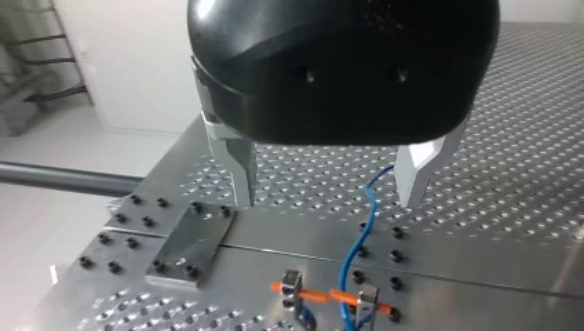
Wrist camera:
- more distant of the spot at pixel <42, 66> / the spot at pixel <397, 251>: the spot at pixel <42, 66>
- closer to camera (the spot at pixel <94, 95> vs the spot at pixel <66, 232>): the spot at pixel <66, 232>
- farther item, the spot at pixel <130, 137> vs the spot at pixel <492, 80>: the spot at pixel <130, 137>
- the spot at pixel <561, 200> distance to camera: 42 centimetres
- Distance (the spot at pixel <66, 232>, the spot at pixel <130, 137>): 59 centimetres
